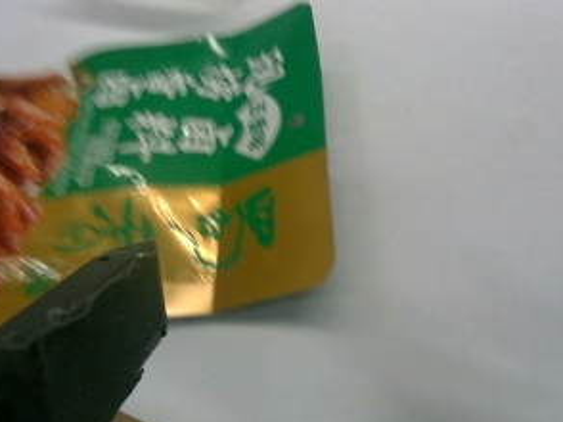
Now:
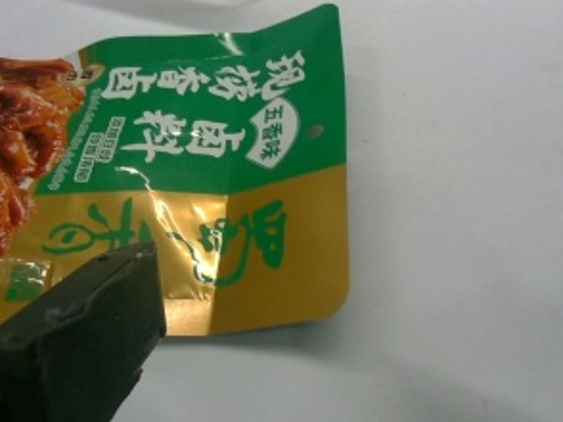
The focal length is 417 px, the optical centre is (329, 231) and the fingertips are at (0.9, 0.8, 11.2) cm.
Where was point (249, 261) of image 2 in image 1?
[244, 244]
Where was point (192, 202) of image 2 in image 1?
[188, 195]
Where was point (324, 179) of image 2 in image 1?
[307, 164]
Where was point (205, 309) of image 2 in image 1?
[207, 291]
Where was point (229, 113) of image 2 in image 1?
[217, 112]
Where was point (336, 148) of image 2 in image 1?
[316, 135]
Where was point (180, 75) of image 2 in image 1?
[169, 81]
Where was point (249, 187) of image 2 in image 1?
[239, 175]
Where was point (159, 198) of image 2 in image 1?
[157, 195]
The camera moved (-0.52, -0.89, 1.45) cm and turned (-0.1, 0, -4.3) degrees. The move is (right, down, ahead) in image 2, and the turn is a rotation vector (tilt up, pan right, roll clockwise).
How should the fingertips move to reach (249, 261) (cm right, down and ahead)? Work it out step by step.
Same point in image 1: (244, 244)
Lens distortion: small
Corrected for the turn = (244, 244) rotated by (0.1, 0, 4.3) degrees = (243, 237)
Shift in y = 237 − 261 = -24 px
Pixels from centre = 237 − 231 = 6 px
Depth = (focal length × move down − pixels from centre × move ahead) ÷ shift = (417 × (-0.89) − 6 × 1.45) ÷ (-24) = (-371.13 − 8.7) ÷ (-24) = -379.83 ÷ (-24) = 15.8 cm
Right of the camera = (x − centre x) × depth ÷ focal length = (249 − 329) × 15.8 ÷ 417 = -3.0 cm
Down from the camera = (y − centre y) × depth ÷ focal length = (261 − 231) × 15.8 ÷ 417 = 1.1 cm
From the fingertips = (right, down, depth) − fingertips = (-3.0, 1.1, 15.8) − (0.9, 0.8, 11.2) = (-3.9, 0.3, 4.6) cm
Is that point where the fingertips would close? no
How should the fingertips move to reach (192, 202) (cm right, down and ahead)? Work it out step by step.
Same point in image 1: (188, 195)
Lens distortion: small
Corrected for the turn = (188, 195) rotated by (0.1, 0, 4.3) degrees = (191, 184)
Shift in y = 184 − 202 = -18 px
Pixels from centre = 184 − 231 = -47 px
Depth = (focal length × move down − pixels from centre × move ahead) ÷ shift = (417 × (-0.89) − (-47) × 1.45) ÷ (-18) = (-371.13 − (-68.15)) ÷ (-18) = -302.98 ÷ (-18) = 16.8 cm
Right of the camera = (x − centre x) × depth ÷ focal length = (192 − 329) × 16.8 ÷ 417 = -5.5 cm
Down from the camera = (y − centre y) × depth ÷ focal length = (202 − 231) × 16.8 ÷ 417 = -1.2 cm
From the fingertips = (right, down, depth) − fingertips = (-5.5, -1.2, 16.8) − (0.9, 0.8, 11.2) = (-6.4, -2.0, 5.6) cm
Is that point where the fingertips would close? no
